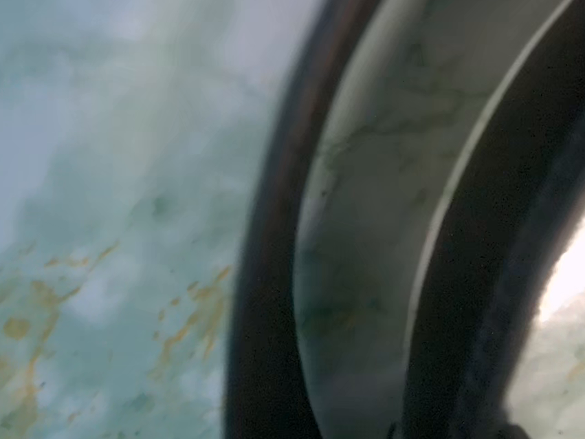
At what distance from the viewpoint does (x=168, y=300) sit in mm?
97

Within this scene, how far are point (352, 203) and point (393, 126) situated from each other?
15mm

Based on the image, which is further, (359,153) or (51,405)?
(51,405)

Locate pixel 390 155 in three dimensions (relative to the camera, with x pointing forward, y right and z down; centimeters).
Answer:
(8.0, 1.8, -1.1)

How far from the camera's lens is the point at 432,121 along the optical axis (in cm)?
7.6

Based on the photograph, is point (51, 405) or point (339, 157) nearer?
point (339, 157)

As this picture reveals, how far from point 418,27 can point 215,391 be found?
77 mm

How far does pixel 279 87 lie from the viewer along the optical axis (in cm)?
8.0

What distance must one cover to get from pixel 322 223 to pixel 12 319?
0.214 ft

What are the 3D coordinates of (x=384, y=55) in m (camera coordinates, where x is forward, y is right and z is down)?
(0.075, 0.016, -0.026)

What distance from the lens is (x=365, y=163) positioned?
0.266 ft

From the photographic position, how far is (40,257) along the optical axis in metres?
0.099

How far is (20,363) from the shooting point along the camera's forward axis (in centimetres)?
10.8

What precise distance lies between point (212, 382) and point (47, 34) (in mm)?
67

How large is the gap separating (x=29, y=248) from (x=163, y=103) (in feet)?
0.127

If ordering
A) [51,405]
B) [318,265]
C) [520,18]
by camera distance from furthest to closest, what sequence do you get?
[51,405]
[318,265]
[520,18]

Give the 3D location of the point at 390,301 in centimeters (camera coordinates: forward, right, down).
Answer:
(8.8, 2.0, 1.4)

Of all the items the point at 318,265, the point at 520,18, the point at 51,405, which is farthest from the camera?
the point at 51,405

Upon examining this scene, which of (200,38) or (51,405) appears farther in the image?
(51,405)

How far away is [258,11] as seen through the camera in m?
0.077

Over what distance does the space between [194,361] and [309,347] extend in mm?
24

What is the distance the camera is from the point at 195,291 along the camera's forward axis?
9.5 cm

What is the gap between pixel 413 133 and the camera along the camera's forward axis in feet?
0.255
